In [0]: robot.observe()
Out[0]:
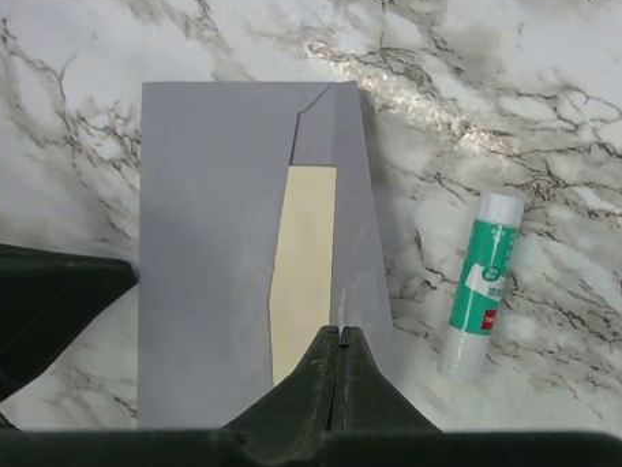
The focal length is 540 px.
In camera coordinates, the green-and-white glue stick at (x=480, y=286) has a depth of 21.8 centimetres.
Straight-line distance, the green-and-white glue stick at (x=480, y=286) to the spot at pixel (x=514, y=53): 10.1 centimetres.
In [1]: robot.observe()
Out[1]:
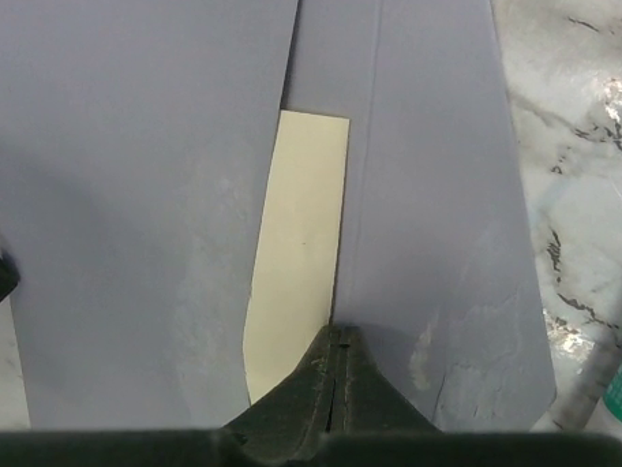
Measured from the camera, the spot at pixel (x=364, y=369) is 11.0 centimetres away.
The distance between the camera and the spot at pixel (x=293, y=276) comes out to 14.9 centimetres.
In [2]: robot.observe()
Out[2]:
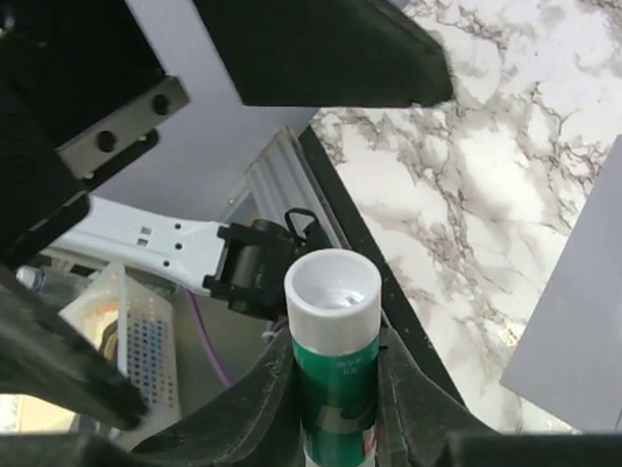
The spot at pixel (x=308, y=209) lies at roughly 67.4 centimetres from the camera.
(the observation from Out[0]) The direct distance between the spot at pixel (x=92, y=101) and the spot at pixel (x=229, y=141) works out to 9.2 centimetres.
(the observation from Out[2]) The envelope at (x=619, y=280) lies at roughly 36.9 centimetres from the camera.
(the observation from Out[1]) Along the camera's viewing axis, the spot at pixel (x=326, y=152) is 13.6 centimetres out.
